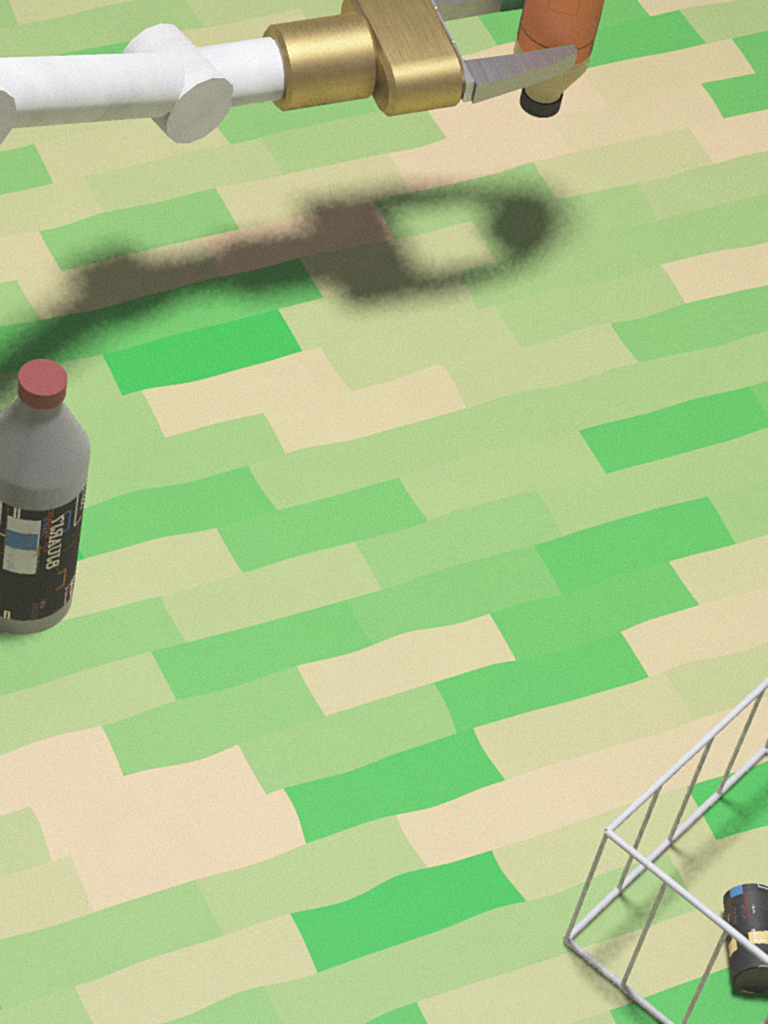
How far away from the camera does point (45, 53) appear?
2.319m

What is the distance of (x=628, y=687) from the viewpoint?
6.581 ft

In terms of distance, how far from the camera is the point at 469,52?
2.398m

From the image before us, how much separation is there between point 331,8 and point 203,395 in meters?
0.445

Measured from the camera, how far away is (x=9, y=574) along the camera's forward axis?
1.908m

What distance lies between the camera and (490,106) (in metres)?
2.360

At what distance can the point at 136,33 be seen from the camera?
2350 mm

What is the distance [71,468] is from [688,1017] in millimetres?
509

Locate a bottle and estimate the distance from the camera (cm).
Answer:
[40, 500], 185.1 cm

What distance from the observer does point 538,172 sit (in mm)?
2320

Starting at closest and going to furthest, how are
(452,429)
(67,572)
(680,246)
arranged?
(67,572) → (452,429) → (680,246)

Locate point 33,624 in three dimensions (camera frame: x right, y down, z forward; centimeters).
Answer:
(-23.0, 7.4, 194.9)

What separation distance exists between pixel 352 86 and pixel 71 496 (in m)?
0.354

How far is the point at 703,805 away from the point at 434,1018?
9.83 inches

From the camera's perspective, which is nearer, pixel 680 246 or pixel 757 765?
pixel 757 765

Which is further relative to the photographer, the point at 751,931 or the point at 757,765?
the point at 757,765

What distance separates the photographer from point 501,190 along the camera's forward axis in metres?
2.300

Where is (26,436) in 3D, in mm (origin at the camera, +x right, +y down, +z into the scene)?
(-220, -47, 1828)
